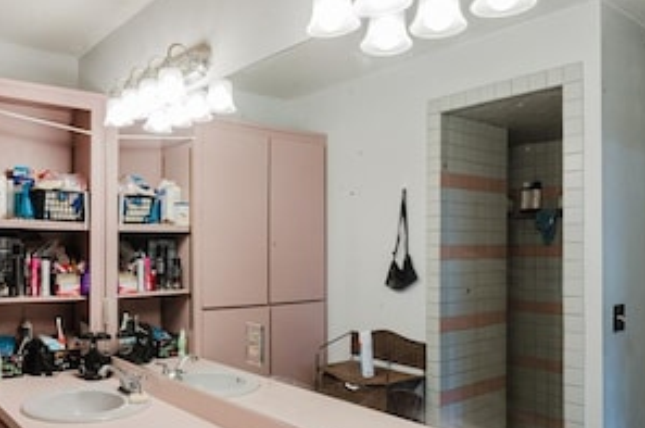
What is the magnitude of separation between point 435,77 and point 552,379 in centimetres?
70

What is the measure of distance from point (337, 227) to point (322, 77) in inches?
17.4

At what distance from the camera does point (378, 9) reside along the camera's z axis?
138cm

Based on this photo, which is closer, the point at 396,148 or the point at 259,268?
the point at 396,148

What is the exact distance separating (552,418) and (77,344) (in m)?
1.93

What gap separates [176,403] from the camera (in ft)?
6.43

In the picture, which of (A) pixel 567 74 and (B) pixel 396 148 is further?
(B) pixel 396 148

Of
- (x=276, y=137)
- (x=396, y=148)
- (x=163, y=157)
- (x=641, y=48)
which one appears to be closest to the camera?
(x=641, y=48)

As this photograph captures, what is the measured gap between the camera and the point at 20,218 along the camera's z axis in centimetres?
217

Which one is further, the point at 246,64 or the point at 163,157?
the point at 163,157

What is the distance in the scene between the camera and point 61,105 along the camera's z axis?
2.30m

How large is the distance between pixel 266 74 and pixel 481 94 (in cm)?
77

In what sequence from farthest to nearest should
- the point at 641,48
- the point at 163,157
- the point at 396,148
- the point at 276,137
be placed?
1. the point at 163,157
2. the point at 276,137
3. the point at 396,148
4. the point at 641,48

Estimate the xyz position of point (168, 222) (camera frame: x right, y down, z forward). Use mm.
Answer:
(-655, 37, 2233)

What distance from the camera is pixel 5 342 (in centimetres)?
222

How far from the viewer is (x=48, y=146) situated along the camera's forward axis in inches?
98.8

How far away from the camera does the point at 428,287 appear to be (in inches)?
54.1

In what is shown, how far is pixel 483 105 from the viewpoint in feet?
4.26

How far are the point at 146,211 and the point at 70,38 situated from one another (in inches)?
40.1

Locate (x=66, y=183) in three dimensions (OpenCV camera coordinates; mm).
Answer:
(-1121, -133, 2257)

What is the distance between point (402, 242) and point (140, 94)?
4.39 feet

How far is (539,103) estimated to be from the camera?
1.21m

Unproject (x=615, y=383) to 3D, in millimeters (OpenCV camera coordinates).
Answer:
(515, 312, 1106)
